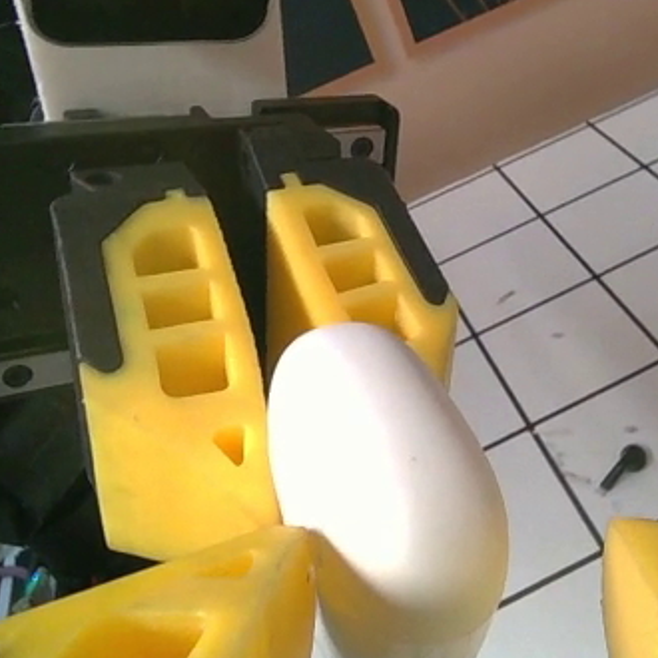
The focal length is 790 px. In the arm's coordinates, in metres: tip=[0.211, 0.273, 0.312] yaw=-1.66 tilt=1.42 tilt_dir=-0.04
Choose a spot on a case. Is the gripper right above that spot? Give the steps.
Case: pixel (385, 515)
Where the gripper would land: (461, 564)
Offset right in the picture ≈ -0.005 m
Offset up in the picture ≈ 0.000 m
Picture right, in the arm's axes = (cos(yaw), sin(yaw)) = (cos(-1.66), sin(-1.66)) = (-0.089, -0.996)
Picture up, in the arm's axes = (-sin(yaw), cos(yaw)) = (0.996, -0.089)
Move = offset right × picture right + offset up × picture up = -0.005 × (-0.089, -0.996) + 0.000 × (0.996, -0.089) = (0.000, 0.005) m
Goal = tip + move = (0.211, 0.273) + (0.000, 0.005) = (0.211, 0.278) m
Length of the move = √(0.000² + 0.005²) = 0.005 m
Lined up (within 0.02 m)? 0.005 < 0.02, so yes
